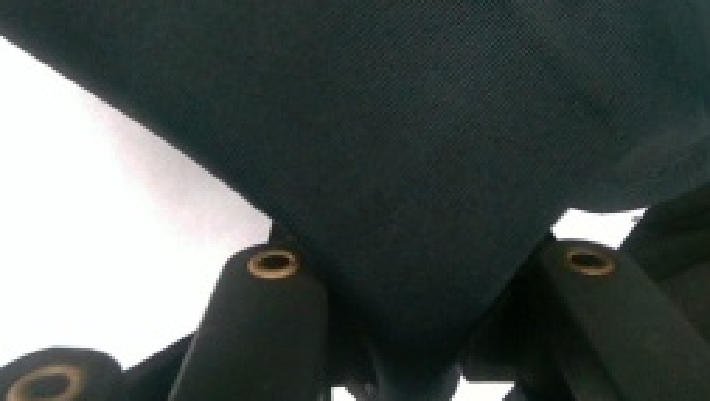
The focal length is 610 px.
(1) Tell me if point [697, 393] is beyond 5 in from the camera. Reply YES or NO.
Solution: NO.
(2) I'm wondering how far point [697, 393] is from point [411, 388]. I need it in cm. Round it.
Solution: The distance is about 5 cm.
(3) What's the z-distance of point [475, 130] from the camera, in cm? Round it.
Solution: It's about 9 cm away.
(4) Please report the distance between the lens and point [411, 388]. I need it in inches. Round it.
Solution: Roughly 4 in.
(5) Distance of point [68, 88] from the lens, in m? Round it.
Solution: Depth: 0.15 m.
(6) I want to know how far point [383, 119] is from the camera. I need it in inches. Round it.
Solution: The camera is 4 in from point [383, 119].
